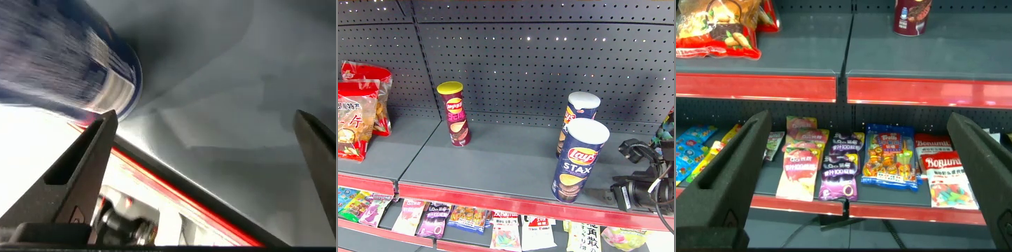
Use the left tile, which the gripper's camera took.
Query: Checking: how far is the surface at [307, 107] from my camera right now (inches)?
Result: 5.7 inches
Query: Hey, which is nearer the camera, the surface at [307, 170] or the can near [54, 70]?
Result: the can near [54, 70]
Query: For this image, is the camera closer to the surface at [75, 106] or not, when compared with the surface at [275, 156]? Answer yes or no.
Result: yes
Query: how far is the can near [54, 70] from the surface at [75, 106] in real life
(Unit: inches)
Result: 1.2 inches
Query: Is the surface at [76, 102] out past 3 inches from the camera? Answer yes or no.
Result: yes
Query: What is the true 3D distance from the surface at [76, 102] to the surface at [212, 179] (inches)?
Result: 3.7 inches
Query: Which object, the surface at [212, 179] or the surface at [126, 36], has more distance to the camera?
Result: the surface at [126, 36]
